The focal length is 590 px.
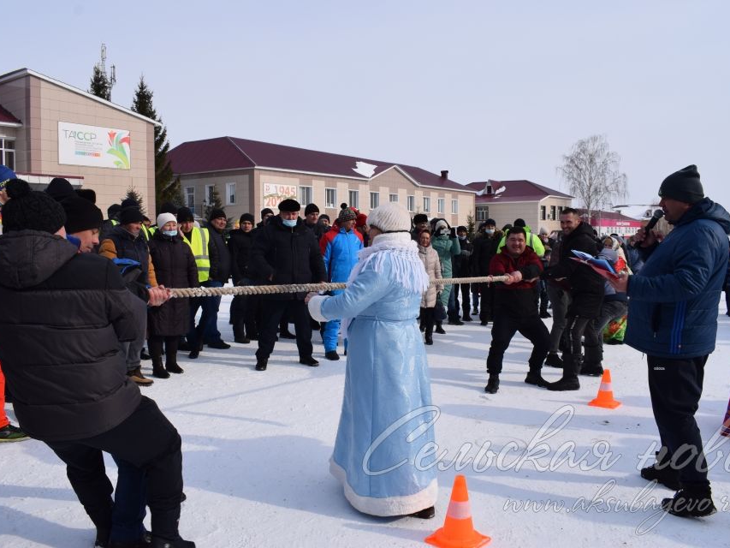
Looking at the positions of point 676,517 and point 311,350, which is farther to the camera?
point 311,350

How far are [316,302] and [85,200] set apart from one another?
145 centimetres

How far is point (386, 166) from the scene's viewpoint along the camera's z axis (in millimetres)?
47740

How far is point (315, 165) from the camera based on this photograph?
42025 millimetres

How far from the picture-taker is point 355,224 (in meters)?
9.18

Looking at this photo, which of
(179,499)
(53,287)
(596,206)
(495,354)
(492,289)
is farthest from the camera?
(596,206)

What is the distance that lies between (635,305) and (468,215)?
169ft

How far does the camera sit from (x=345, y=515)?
138 inches

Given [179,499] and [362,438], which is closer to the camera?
[179,499]

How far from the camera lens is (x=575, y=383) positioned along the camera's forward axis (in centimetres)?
652

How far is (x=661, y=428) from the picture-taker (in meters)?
3.72

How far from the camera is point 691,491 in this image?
11.6ft

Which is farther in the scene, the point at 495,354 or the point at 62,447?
the point at 495,354

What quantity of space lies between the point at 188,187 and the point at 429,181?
20995mm

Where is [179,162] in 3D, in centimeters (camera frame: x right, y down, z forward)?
(-1373, -826, 4326)

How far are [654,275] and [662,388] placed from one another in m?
0.70

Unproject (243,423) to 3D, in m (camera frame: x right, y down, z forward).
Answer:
(-1.08, 1.33, 5.22)

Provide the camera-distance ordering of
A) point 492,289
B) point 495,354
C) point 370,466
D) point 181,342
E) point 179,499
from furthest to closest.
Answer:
point 492,289, point 181,342, point 495,354, point 370,466, point 179,499

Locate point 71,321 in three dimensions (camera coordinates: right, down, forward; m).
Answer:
(-1.22, 0.20, 2.42)

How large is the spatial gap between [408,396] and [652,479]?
6.39ft

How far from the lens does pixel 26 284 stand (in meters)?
2.33

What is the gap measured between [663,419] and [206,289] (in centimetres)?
308

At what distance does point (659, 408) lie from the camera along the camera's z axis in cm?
370
